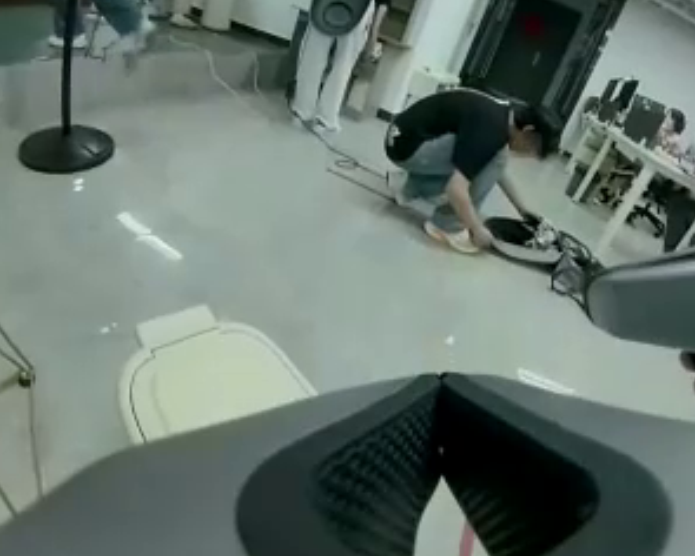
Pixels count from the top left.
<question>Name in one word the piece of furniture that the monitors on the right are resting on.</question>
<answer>Desk</answer>
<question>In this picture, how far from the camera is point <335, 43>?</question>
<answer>It's about 1.9 metres away.</answer>
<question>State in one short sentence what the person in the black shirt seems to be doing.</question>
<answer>The person is crouching down and handling a dark object on the floor.</answer>
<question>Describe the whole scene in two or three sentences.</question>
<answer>This is an indoor room with a shiny grey floor, where a person in a black shirt and jeans crouches over a dark item while others stand in the background. A cream-coloured seat-like object is in the lower left, a black pole with a round base is at the upper left, and white desks with monitors are on the right. Grey and black parts, likely of the robot or gripper, fill the bottom edge.</answer>
